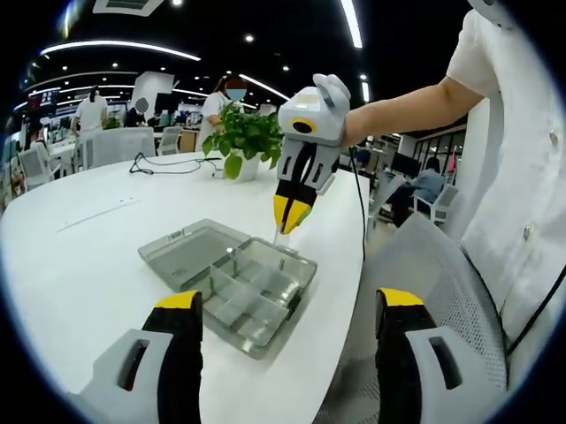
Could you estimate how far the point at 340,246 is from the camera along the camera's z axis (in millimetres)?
415

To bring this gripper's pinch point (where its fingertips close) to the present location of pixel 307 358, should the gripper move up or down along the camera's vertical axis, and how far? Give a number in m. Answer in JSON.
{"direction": "down", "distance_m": 0.111}

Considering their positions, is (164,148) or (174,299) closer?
(174,299)

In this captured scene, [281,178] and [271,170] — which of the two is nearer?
[281,178]

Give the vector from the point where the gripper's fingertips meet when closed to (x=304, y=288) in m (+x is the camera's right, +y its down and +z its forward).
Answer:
(0.019, 0.039, 0.104)

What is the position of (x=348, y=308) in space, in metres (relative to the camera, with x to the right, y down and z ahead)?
(0.093, 0.150, 0.247)

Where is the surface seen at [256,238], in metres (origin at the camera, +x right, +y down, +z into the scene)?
(-0.051, 0.044, 0.302)

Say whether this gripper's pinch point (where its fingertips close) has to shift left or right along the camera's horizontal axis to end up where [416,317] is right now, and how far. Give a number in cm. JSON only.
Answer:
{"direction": "right", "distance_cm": 5.9}

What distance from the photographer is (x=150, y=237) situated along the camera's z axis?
0.949 ft

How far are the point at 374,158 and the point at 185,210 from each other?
5085 millimetres

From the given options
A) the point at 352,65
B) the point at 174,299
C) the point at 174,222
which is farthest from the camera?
the point at 352,65

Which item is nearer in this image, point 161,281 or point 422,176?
point 161,281

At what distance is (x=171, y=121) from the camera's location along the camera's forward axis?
287.6 centimetres

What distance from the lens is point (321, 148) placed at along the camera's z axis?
22.6 cm

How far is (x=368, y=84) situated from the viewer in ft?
11.16

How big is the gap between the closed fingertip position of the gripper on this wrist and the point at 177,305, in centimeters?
7.3

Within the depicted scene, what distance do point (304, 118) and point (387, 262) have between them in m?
0.28

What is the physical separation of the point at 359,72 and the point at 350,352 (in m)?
4.62

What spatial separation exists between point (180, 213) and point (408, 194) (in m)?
2.95

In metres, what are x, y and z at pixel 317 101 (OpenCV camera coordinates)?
(0.032, -0.117, 0.173)

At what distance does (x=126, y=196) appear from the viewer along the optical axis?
0.40 m

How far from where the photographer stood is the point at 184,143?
4.05m

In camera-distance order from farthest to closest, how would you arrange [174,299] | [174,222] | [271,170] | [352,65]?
[352,65]
[271,170]
[174,222]
[174,299]

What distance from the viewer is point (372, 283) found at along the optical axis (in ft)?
0.98

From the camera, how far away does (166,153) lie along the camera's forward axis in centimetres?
226.6

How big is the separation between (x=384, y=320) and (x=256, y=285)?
0.22 m

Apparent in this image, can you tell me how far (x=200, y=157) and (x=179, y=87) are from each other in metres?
5.29
